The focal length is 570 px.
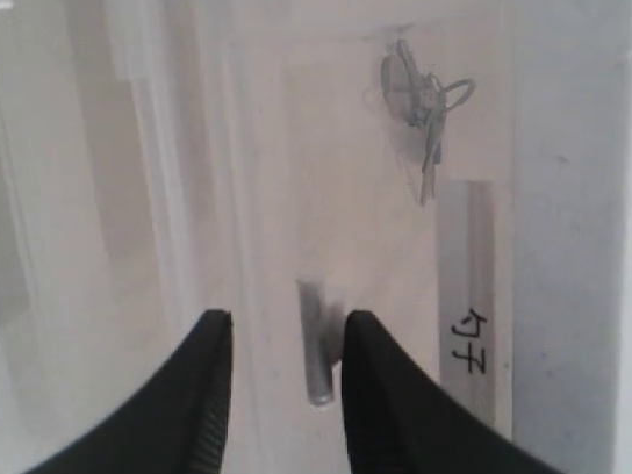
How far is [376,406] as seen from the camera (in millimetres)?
92

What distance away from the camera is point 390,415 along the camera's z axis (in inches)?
3.26

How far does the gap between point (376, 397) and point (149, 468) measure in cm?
3.9

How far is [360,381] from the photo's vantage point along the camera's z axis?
0.336 feet

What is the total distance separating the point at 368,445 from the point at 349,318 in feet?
0.082

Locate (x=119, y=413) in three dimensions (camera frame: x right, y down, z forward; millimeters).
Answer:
(-27, 24, 79)

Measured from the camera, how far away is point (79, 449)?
0.070 metres

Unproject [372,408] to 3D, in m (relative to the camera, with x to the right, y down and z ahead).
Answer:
(0.009, 0.027, 0.094)

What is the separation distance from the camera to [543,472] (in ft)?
0.228

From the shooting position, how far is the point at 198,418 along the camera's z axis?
0.079 metres

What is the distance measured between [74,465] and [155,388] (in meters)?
0.020

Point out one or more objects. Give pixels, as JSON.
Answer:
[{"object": "half-width clear drawer", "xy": [359, 212]}]

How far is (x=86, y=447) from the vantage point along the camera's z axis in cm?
7.0

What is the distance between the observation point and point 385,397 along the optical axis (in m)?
0.087

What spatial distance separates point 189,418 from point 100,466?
0.014 m
